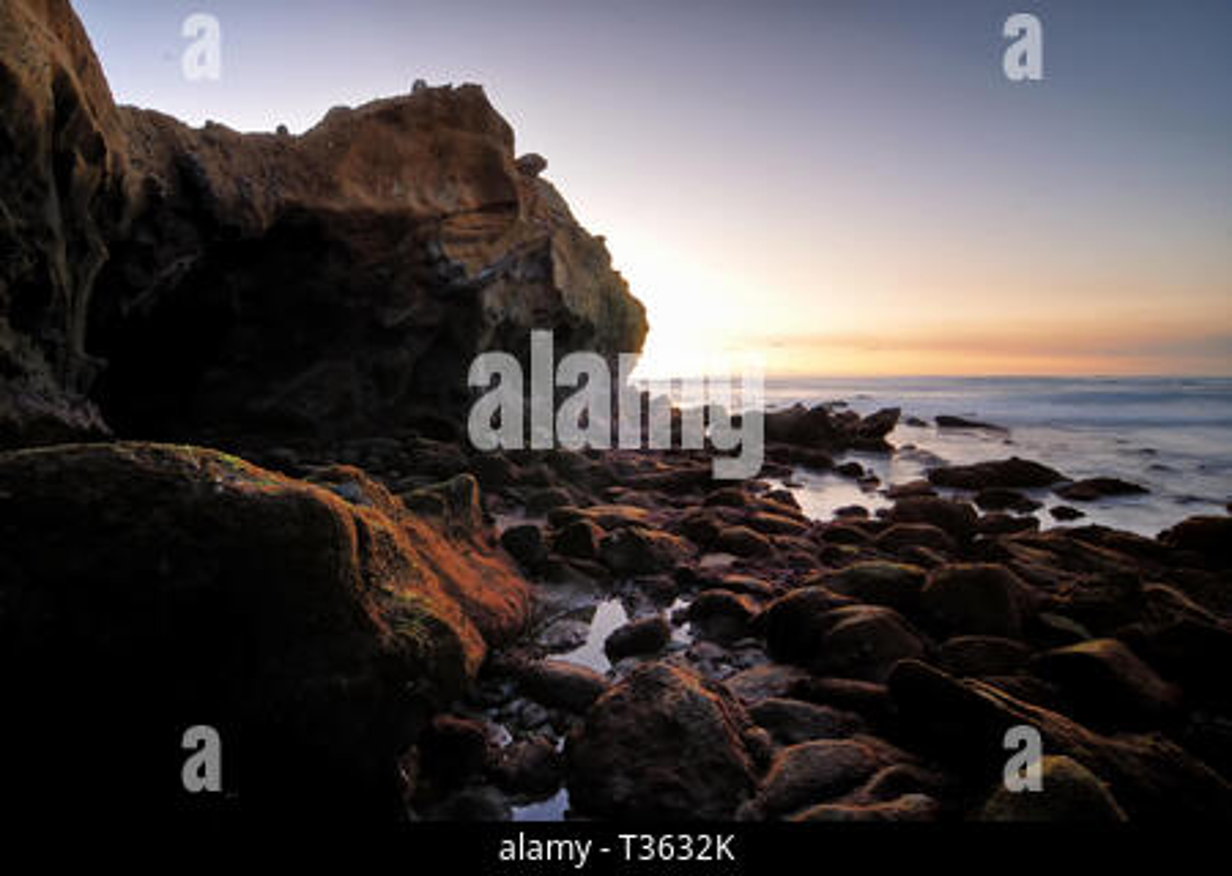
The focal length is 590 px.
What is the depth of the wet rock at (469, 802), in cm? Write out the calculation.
Edge pixels: (427, 811), (513, 810)
Physical size: about 37.8 cm
Size in the image = sqrt((513 - 427)^2 + (811 - 810)^2) = 86 px
Depth = focal length * physical size / size in the image = 590 * 37.8 / 86 = 259.3 cm
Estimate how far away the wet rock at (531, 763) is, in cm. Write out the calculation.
Edge pixels: (491, 770), (562, 770)
Physical size: about 34.8 cm
Size in the image = 562 - 491 = 71 px
Depth = focal length * physical size / size in the image = 590 * 34.8 / 71 = 289.2 cm
